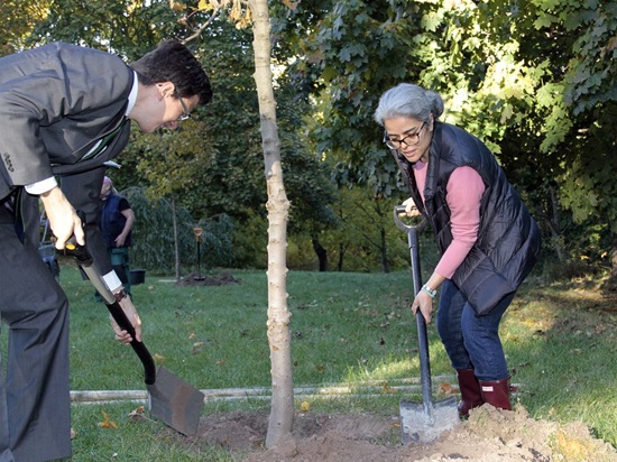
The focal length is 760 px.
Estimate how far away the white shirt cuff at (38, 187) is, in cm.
258.6
